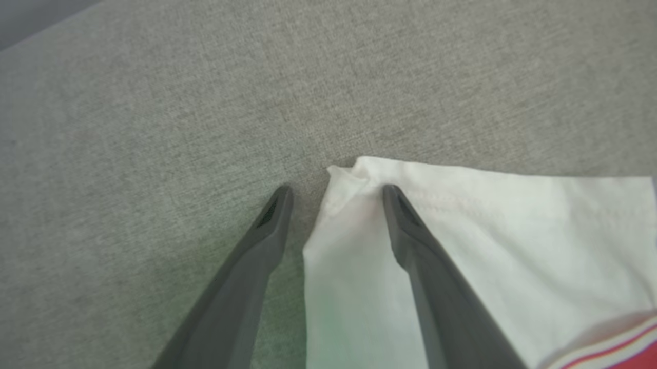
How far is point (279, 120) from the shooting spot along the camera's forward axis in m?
0.113

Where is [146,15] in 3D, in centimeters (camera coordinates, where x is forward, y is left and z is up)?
(11.2, 8.4, 7.4)

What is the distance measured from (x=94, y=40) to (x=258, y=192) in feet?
0.345

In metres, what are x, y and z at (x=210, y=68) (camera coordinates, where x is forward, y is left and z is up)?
(0.112, 0.053, 0.048)

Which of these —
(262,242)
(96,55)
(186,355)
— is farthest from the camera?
(96,55)

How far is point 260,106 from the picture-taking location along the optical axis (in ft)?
0.372

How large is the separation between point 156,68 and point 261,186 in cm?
7.2

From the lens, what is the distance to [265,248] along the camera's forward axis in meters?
0.079

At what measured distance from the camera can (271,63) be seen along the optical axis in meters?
0.112

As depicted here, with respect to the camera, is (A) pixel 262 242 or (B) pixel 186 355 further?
(A) pixel 262 242

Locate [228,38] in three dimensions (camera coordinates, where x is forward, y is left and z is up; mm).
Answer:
(112, 45, 62)

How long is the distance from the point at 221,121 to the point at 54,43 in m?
0.090

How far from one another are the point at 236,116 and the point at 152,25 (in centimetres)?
5.8

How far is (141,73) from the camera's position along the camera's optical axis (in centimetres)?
11.1

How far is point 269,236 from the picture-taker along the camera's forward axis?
0.270 ft

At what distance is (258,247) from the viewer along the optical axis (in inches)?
3.05

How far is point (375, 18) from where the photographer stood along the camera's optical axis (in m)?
0.114

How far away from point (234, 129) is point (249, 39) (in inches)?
1.62

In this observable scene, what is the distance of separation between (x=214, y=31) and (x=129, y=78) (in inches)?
1.75

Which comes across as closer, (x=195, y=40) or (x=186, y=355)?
(x=186, y=355)

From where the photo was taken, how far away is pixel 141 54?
0.368 feet

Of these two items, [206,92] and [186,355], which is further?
[206,92]

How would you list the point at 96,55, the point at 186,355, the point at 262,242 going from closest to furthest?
the point at 186,355 < the point at 262,242 < the point at 96,55
